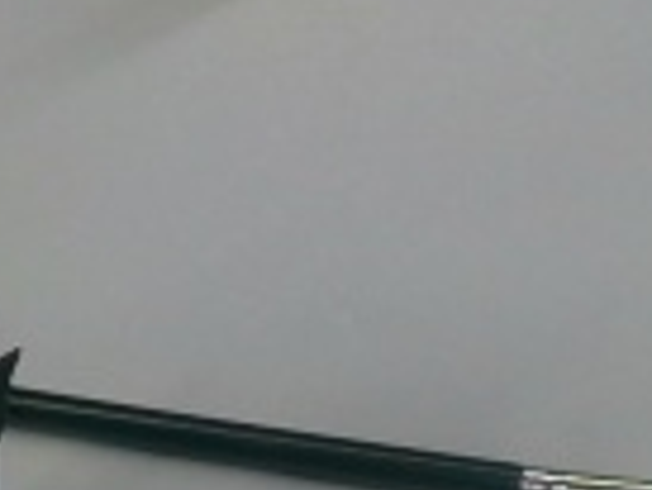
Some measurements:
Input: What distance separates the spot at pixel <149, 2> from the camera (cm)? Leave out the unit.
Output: 28.5
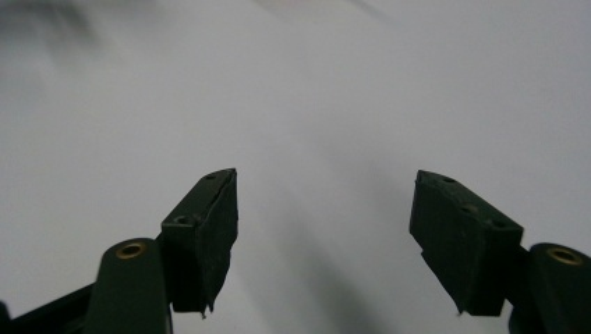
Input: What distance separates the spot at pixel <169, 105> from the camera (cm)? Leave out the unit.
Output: 22.2
